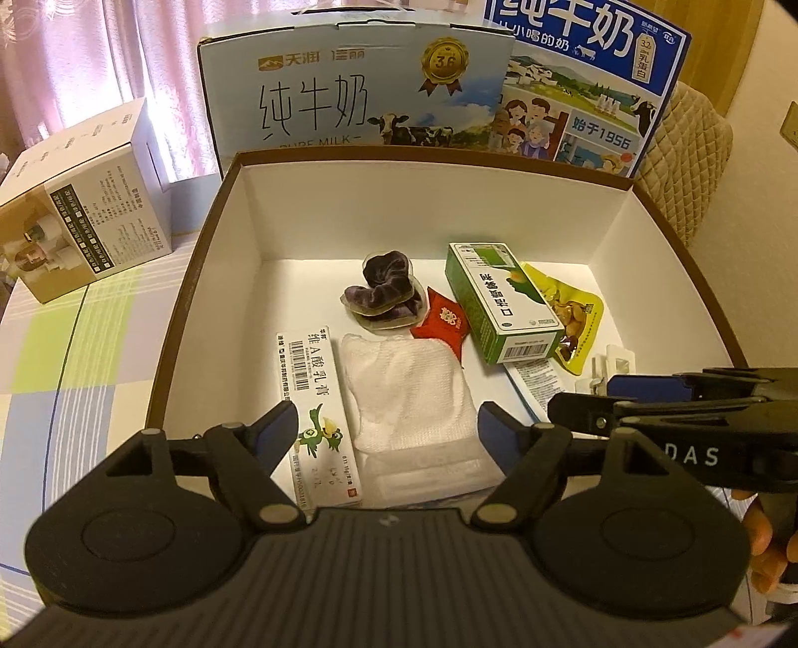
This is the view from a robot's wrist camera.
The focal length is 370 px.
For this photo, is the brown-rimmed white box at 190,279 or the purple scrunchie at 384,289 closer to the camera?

The brown-rimmed white box

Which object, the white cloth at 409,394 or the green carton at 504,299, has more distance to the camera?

The green carton

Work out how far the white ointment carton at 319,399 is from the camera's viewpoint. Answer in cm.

23.0 cm

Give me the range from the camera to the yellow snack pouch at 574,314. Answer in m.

0.294 m

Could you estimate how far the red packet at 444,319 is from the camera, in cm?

27.4 cm

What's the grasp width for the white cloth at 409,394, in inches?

3.2 in

